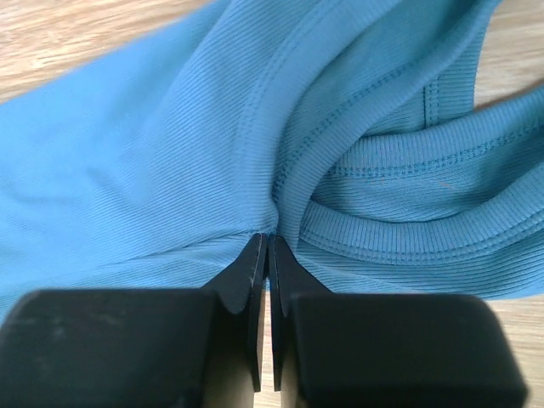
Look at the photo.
depth of point (456, 187)	14.5 cm
depth at point (134, 128)	17.5 cm
point (3, 289) or point (348, 162) farther away	Point (3, 289)
